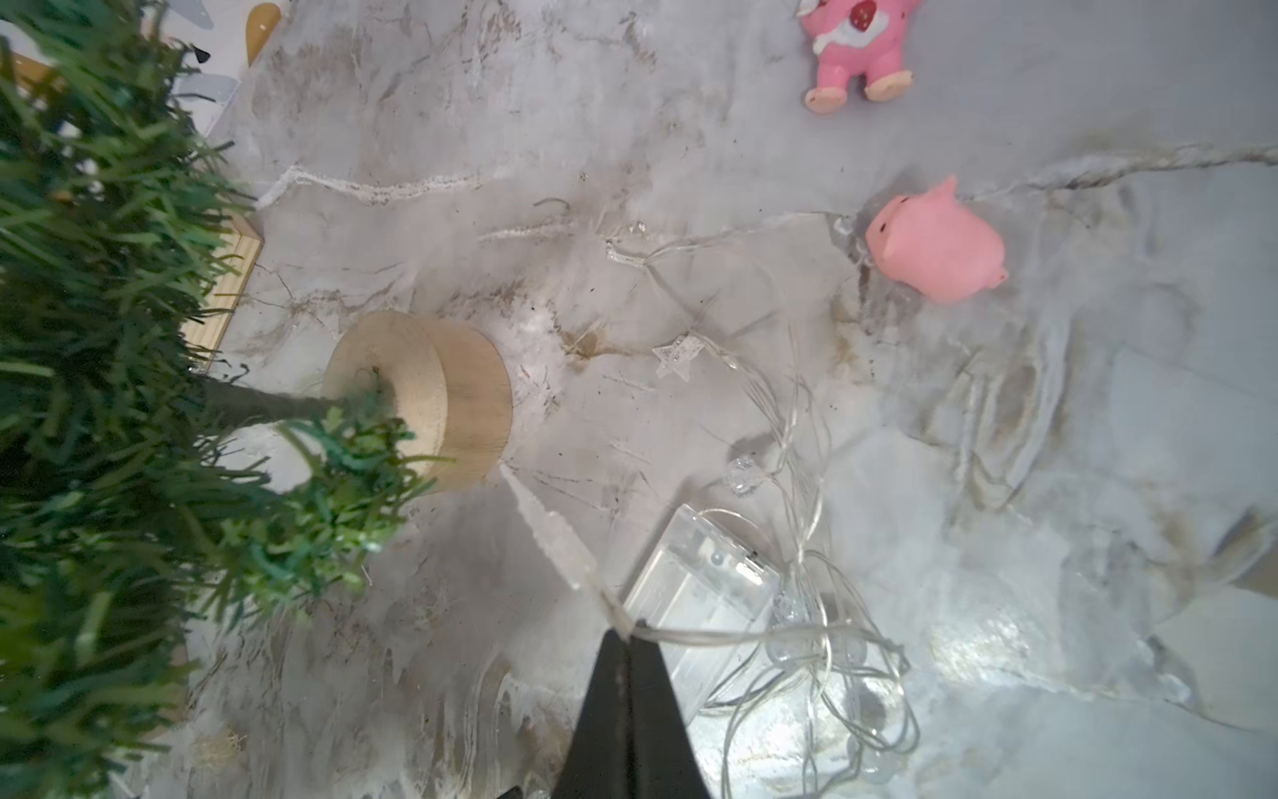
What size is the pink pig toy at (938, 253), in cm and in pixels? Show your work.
Actual size ≈ 3.9 cm
Edges: (916, 194), (956, 301)
Apparent size = √((956 - 916)² + (301 - 194)²) = 114 px
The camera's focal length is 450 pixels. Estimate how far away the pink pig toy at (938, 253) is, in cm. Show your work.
Depth = focal length × actual size / apparent size = 450 × 3.9 / 114 = 15.4 cm
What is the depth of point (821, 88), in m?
0.189
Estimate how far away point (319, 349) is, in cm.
33.0
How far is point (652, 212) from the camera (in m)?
0.230
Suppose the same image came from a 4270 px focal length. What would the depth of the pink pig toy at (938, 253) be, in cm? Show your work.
Depth = focal length × actual size / apparent size = 4270 × 3.9 / 114 = 146.1 cm
